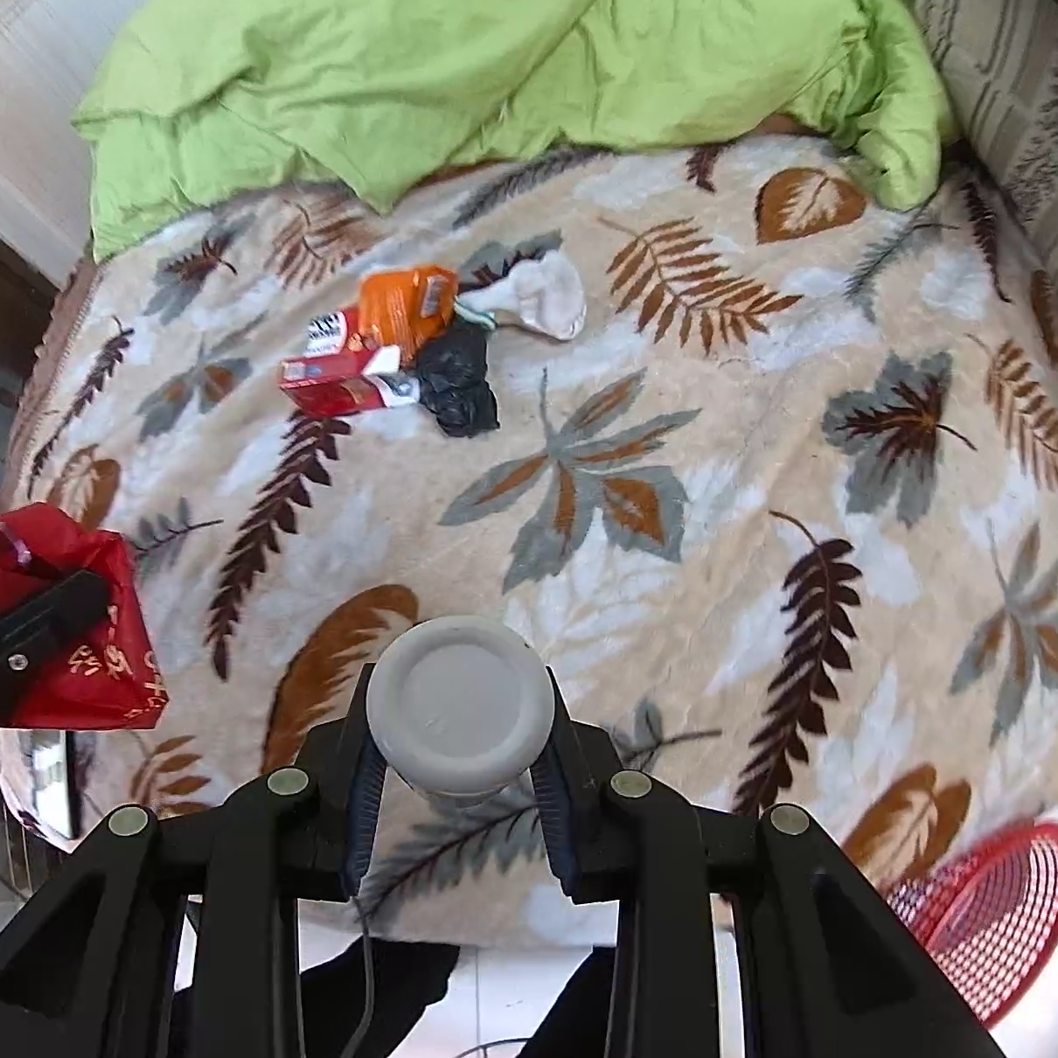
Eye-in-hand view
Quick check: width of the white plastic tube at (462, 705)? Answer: 3.0 centimeters
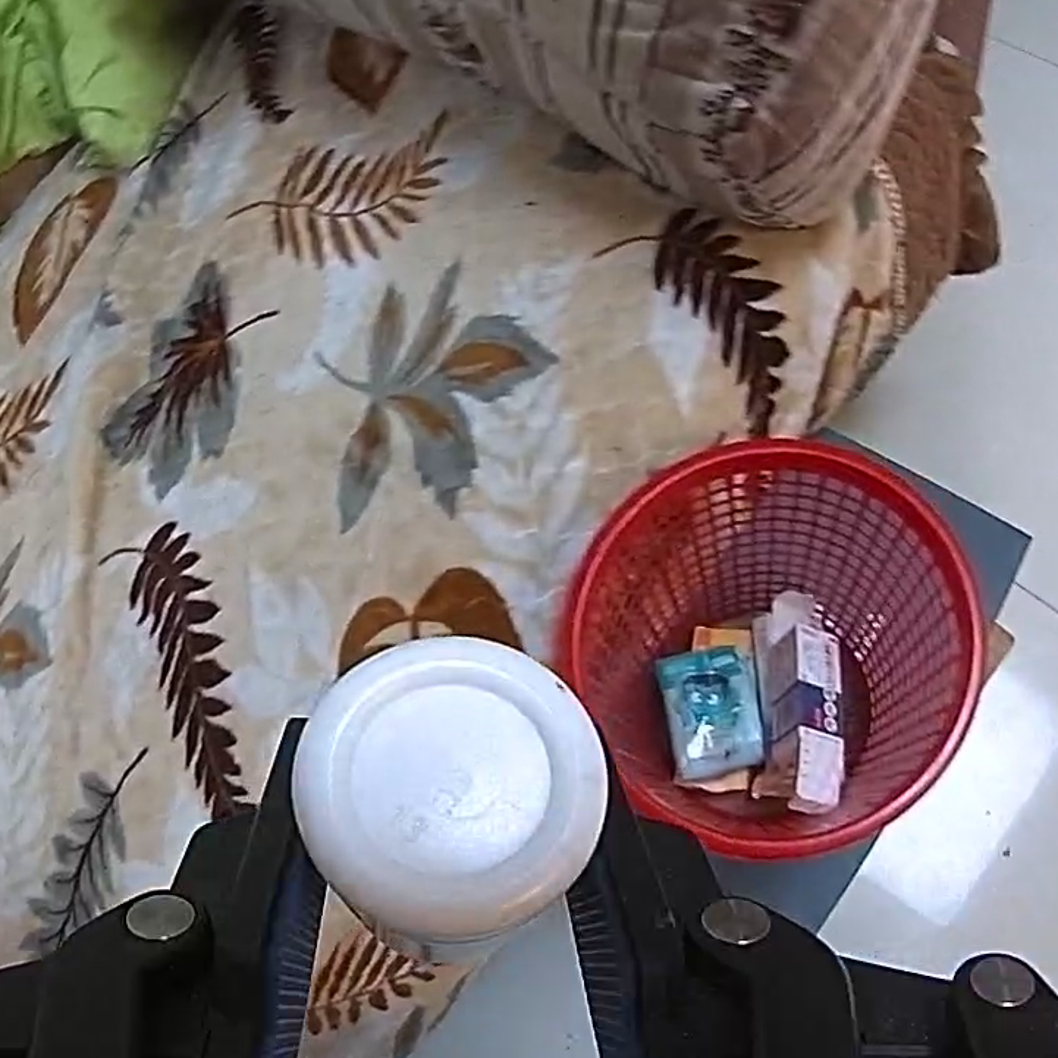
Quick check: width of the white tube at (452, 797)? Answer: 3.0 centimeters
